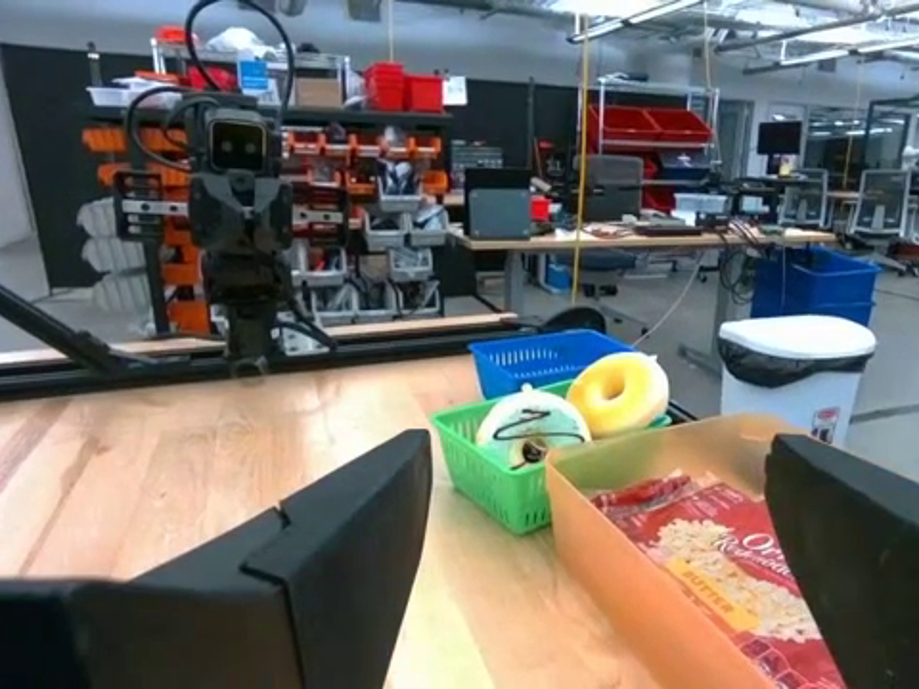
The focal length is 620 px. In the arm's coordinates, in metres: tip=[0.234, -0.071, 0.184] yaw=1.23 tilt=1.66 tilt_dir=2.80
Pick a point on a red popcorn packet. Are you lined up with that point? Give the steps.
Red popcorn packet: at (705, 533)
Going straight down, the gripper lands: below the image
Offset right in the image ≈ 0.093 m
Offset up in the image ≈ 0.227 m
Image right, in the arm's axes = (cos(yaw), sin(yaw)) = (cos(1.23), sin(1.23)) = (0.334, 0.942)
Image up, in the arm's axes = (-sin(yaw), cos(yaw)) = (-0.942, 0.334)
Move = offset right × image right + offset up × image up = 0.093 × (0.334, 0.942) + 0.227 × (-0.942, 0.334) = (-0.183, 0.163) m
New position = tip + move = (0.234, -0.071) + (-0.183, 0.163) = (0.051, 0.092) m
Distance to move = √((-0.183)² + 0.163²) = 0.245 m
Lined up (within 0.02 m)? 0.245 ≥ 0.02, so no
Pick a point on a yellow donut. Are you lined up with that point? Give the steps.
Yellow donut: at (619, 389)
Going straight down, the gripper lands: below the image
Offset right in the image ≈ 0.056 m
Offset up in the image ≈ 0.359 m
Image right, in the arm's axes = (cos(yaw), sin(yaw)) = (cos(1.23), sin(1.23)) = (0.334, 0.942)
Image up, in the arm's axes = (-sin(yaw), cos(yaw)) = (-0.942, 0.334)
Move = offset right × image right + offset up × image up = 0.056 × (0.334, 0.942) + 0.359 × (-0.942, 0.334) = (-0.319, 0.173) m
New position = tip + move = (0.234, -0.071) + (-0.319, 0.173) = (-0.085, 0.102) m
Distance to move = √((-0.319)² + 0.173²) = 0.363 m
Lined up (within 0.02 m)? 0.363 ≥ 0.02, so no
